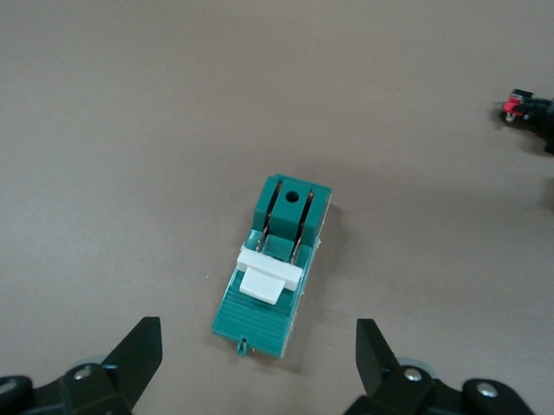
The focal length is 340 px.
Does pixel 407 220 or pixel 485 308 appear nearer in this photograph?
pixel 485 308

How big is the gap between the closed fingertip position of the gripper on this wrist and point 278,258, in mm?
57

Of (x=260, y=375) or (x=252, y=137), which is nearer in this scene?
(x=260, y=375)

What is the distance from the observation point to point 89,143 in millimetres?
297

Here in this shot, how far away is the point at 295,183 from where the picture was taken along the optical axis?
219mm

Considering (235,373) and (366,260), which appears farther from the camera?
(366,260)

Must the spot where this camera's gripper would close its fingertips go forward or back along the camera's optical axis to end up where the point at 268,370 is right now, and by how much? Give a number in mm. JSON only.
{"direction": "forward", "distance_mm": 46}

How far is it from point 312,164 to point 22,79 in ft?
1.00

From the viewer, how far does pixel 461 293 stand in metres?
0.23

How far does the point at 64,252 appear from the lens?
24.9cm

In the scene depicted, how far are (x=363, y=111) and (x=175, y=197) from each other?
7.36 inches

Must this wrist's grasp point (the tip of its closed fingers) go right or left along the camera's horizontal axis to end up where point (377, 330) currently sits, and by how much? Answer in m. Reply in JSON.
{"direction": "right", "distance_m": 0.050}

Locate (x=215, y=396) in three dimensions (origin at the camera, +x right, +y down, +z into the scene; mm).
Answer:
(-40, 114, 204)

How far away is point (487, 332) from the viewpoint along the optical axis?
22.0cm

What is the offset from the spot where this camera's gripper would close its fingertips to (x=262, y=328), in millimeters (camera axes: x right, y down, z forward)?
(1, 6, 29)

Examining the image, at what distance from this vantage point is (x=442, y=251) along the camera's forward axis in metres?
0.25

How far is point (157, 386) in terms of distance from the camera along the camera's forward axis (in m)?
0.21

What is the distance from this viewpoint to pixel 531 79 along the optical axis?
1.081 ft

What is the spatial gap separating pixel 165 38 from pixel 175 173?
0.598 ft

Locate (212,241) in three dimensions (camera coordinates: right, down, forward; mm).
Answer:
(-50, 23, 252)

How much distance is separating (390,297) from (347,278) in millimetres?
32

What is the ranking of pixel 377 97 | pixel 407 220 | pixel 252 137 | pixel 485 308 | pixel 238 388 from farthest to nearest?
pixel 377 97
pixel 252 137
pixel 407 220
pixel 485 308
pixel 238 388

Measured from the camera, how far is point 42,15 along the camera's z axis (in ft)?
1.26

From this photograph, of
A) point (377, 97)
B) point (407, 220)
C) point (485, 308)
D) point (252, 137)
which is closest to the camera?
point (485, 308)

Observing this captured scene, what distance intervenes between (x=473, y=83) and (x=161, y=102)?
30.6 cm

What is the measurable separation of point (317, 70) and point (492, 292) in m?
0.25

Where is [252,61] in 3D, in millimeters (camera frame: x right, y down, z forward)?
(-28, -155, 345)
